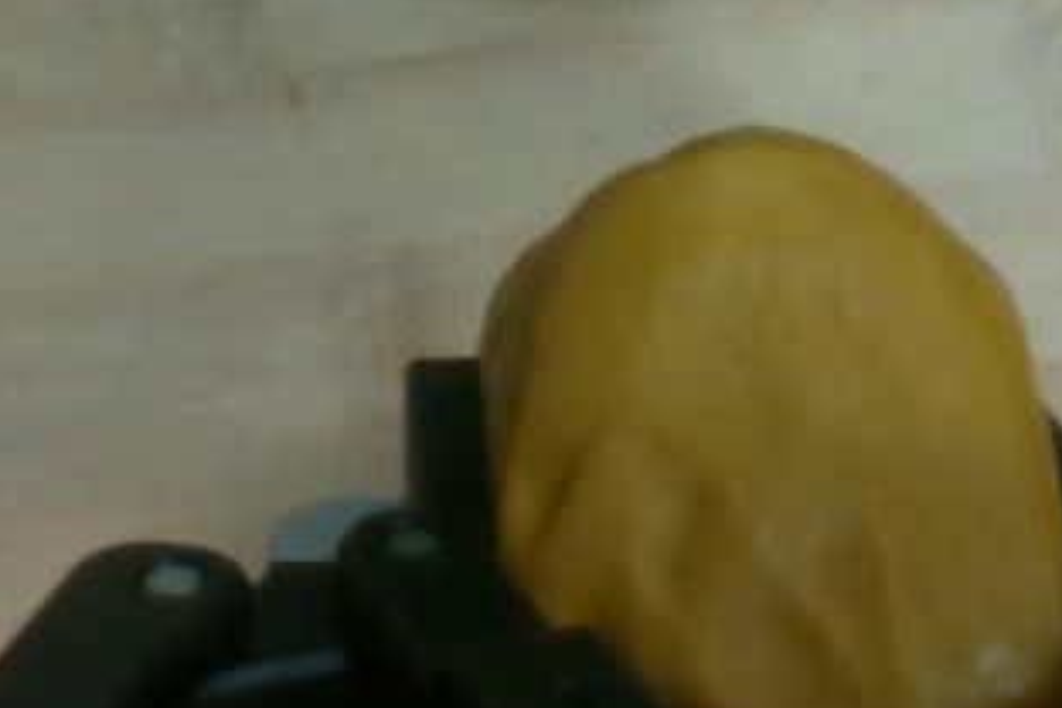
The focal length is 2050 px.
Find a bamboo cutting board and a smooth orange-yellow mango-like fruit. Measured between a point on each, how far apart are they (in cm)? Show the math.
Bamboo cutting board: pixel (192, 56), depth ≈ 26.7 cm
Smooth orange-yellow mango-like fruit: pixel (774, 464), depth ≈ 14.2 cm
Offset in the image plane ≈ 5.9 cm
Depth offset = 26.7 − 14.2 = 12.5 cm
Distance = √(offset in the image plane² + depth offset²) = √(5.9² + 12.5²) = 13.8 cm
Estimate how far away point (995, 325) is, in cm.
15.5
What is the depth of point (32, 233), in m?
0.263
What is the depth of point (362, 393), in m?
0.257
